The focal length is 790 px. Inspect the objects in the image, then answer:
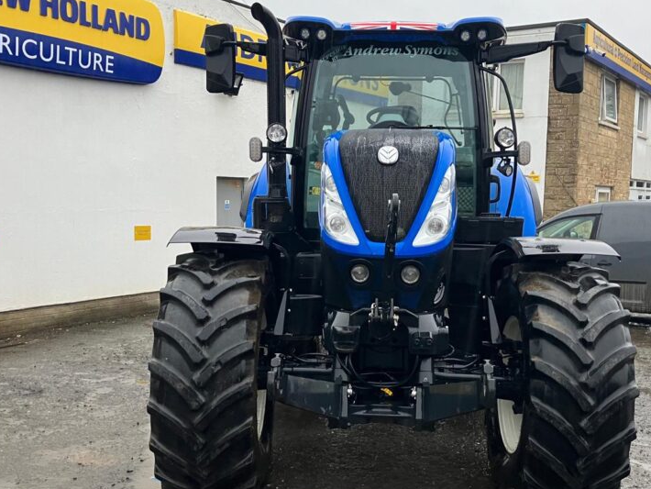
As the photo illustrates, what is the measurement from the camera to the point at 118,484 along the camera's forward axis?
4647mm

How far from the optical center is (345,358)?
158 inches

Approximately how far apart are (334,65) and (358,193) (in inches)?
50.7

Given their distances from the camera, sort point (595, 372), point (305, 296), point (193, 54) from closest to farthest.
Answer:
point (595, 372), point (305, 296), point (193, 54)

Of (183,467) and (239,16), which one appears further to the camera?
(239,16)

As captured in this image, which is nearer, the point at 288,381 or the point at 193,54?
the point at 288,381

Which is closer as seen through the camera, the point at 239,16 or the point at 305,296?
the point at 305,296

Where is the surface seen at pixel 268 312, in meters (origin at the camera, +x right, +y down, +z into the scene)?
(-0.33, 0.39, 4.56)

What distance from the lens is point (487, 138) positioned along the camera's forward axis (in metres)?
4.82

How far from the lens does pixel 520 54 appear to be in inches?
181

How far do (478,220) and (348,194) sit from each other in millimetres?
1056

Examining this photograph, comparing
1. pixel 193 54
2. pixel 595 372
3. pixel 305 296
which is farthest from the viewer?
pixel 193 54

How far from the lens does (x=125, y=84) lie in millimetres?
10445

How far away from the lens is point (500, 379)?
155 inches

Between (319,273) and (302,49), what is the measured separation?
4.70 ft

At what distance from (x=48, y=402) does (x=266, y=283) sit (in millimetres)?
3168

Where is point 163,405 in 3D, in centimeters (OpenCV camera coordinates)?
(-79, 78, 385)

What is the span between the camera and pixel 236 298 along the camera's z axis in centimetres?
396

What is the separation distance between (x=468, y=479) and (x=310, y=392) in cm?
136

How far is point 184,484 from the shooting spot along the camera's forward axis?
4.00 meters

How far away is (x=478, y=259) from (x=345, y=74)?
4.64 feet

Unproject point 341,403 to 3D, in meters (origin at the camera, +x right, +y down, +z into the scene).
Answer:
(0.08, 0.79, 3.88)

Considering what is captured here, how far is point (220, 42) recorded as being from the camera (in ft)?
15.4
